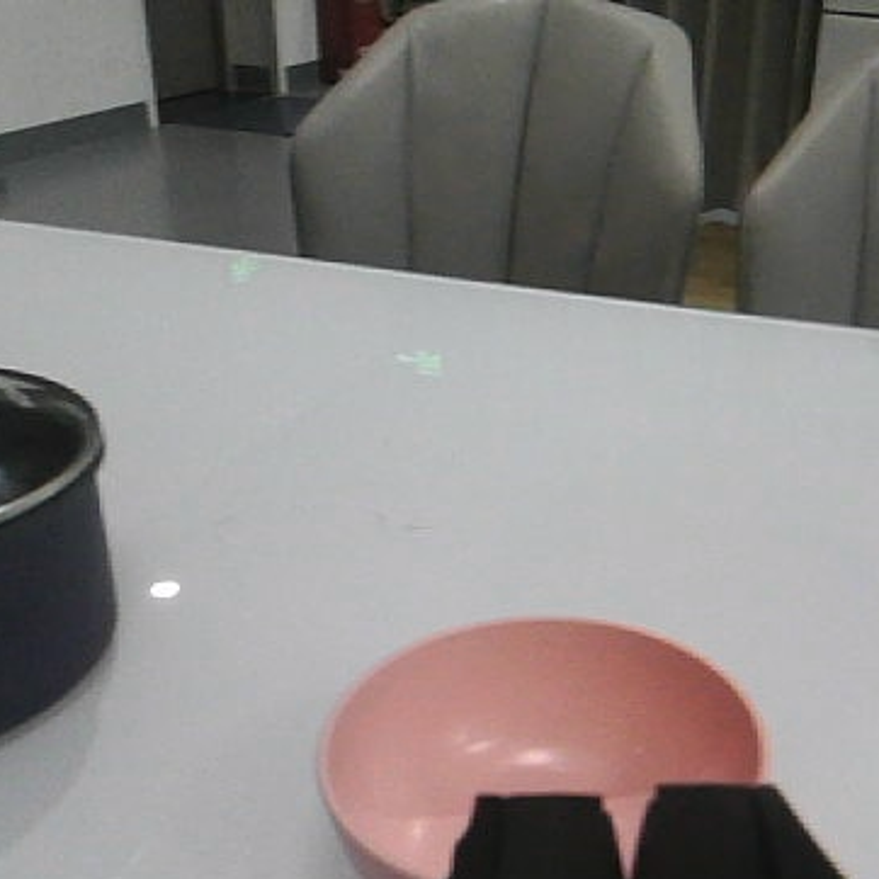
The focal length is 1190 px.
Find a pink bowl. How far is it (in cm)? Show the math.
Pixel: (523, 705)
Endpoints: (327, 796), (746, 703)
Size in pixels = √((746 - 327)² + (796 - 703)²) = 429 px
Physical size ≈ 14.0 cm
Distance = focal length × physical size / size in pixels = 1190 × 14.0 / 429 = 38.8 cm
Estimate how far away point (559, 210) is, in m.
1.389
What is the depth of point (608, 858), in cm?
10.7
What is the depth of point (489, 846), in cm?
10.9
